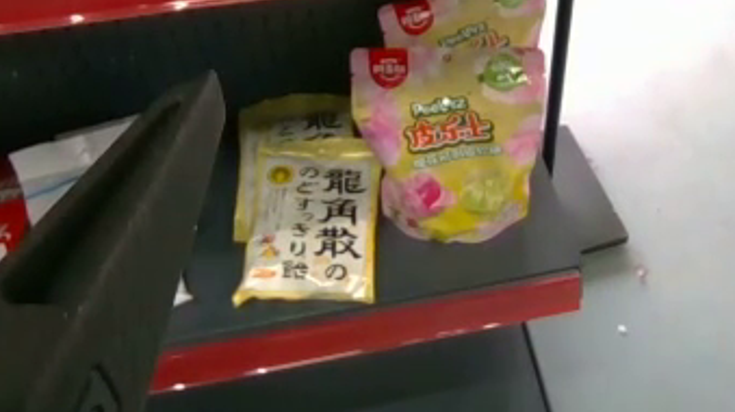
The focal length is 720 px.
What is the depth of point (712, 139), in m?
1.532
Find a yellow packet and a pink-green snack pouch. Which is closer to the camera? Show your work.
Yellow packet: at (311, 198), depth ≈ 74.3 cm
Pink-green snack pouch: at (452, 122), depth ≈ 65.4 cm
Comparison: 65.4 < 74.3
Answer: pink-green snack pouch
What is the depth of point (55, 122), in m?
0.834
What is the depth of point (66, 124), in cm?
83.8
